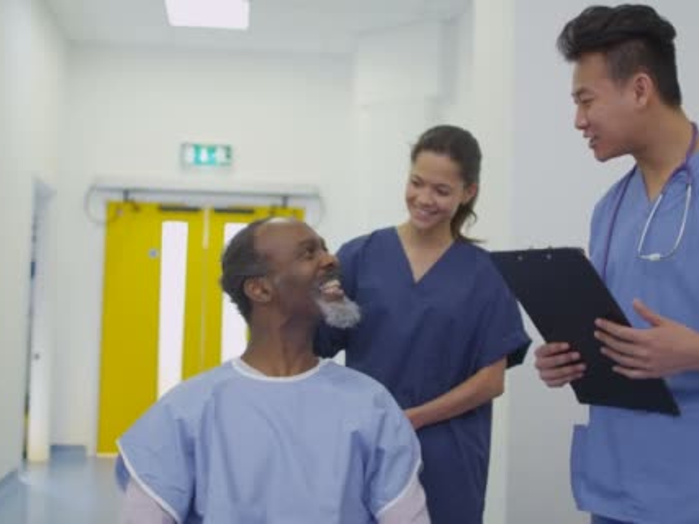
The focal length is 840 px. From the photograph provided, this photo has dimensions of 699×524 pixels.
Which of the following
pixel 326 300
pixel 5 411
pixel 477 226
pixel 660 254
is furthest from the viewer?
pixel 5 411

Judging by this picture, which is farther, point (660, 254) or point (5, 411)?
point (5, 411)

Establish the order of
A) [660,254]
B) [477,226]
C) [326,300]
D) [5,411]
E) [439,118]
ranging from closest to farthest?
[660,254] < [326,300] < [477,226] < [5,411] < [439,118]

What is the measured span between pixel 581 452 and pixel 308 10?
4.59 meters

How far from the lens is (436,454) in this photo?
1520 mm

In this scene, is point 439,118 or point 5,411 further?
point 439,118

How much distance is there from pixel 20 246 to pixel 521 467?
354cm

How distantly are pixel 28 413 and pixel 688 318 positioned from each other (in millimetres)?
5398

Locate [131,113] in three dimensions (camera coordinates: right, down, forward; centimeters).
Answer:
(-160, -109, 616)

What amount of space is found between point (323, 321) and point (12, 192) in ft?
12.1

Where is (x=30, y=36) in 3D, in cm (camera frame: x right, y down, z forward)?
(-189, -133, 496)

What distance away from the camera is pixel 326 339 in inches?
64.1

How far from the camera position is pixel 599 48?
1203 millimetres

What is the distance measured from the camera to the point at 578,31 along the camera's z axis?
4.00 ft

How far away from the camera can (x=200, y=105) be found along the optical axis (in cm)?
621

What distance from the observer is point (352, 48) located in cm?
615

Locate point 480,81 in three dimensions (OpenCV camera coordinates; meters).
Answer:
(0.44, -0.61, 2.84)

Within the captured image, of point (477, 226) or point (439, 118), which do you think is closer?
point (477, 226)

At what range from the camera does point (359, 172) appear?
229 inches

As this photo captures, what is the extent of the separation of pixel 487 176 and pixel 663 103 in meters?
1.48

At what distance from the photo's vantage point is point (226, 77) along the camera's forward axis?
6.25m

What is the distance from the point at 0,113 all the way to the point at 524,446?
11.0ft

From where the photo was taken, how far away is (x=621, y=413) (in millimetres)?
1218
